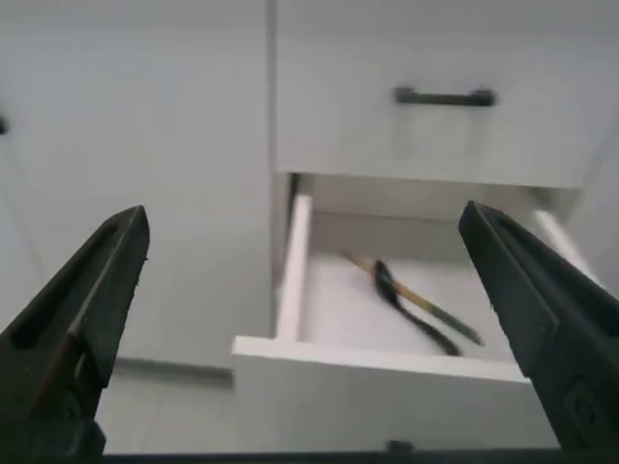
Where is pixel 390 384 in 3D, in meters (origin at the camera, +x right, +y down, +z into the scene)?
(0.060, 0.115, 0.320)

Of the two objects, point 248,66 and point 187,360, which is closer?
point 248,66

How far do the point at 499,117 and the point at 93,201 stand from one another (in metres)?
0.541

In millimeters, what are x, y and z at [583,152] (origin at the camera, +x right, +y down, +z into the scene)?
(321, -93, 521)

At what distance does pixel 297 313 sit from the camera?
0.399 metres

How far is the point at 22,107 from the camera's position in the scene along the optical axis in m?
0.503

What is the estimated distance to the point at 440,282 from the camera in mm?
657

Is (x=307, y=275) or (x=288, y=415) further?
(x=307, y=275)

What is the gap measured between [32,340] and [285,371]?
256 mm

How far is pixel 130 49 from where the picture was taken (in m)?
0.461

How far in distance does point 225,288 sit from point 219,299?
0.030m

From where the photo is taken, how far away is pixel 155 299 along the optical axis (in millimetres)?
698

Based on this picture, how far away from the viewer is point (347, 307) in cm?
60.6

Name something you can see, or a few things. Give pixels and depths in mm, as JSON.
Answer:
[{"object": "open drawer", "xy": [382, 364], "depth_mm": 311}]

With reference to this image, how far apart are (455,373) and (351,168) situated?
11.66 inches

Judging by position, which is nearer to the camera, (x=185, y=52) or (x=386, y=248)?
(x=185, y=52)

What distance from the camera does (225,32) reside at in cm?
45.0

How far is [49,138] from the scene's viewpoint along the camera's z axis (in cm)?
52.7
